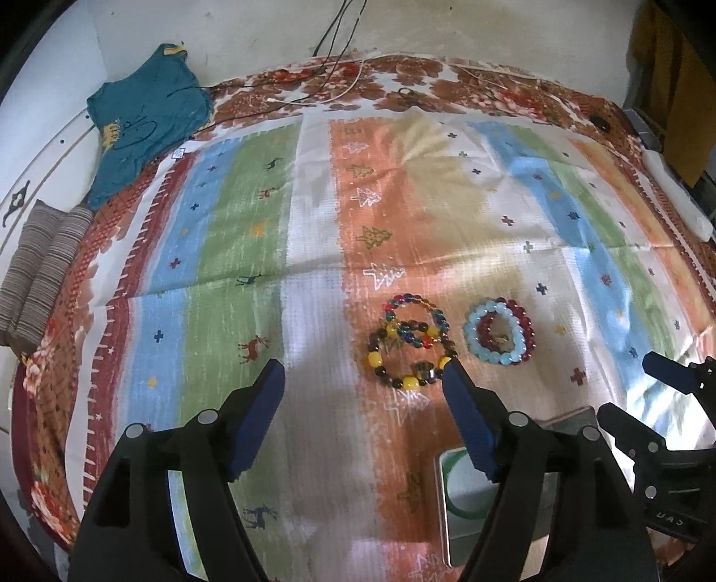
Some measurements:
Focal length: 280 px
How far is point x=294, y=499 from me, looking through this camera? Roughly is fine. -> 7 in
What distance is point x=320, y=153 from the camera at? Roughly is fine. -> 16 in
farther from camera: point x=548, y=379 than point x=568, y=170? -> no
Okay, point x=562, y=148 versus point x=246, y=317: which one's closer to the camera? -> point x=246, y=317
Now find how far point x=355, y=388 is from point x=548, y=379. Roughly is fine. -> 8 in
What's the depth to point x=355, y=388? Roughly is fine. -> 9 in
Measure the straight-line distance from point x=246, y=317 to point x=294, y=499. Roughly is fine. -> 7 in
